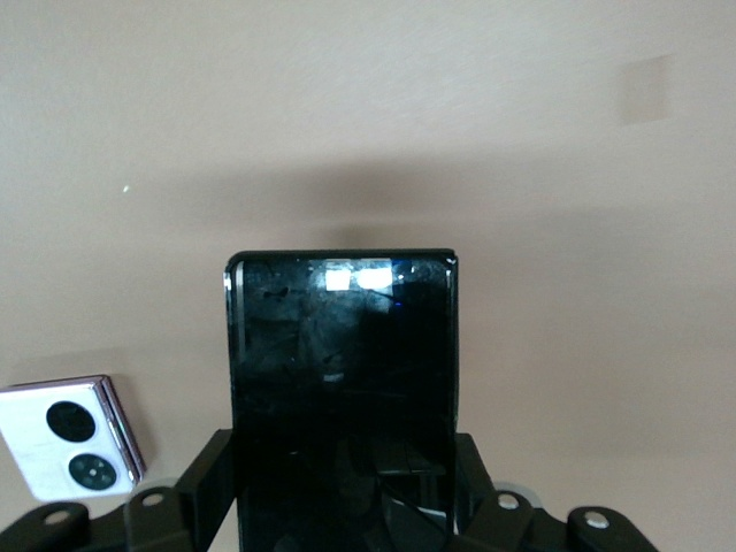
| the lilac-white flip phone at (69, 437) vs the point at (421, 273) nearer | the point at (421, 273) |
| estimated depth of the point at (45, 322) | 28 cm |
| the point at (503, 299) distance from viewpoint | 26 cm |
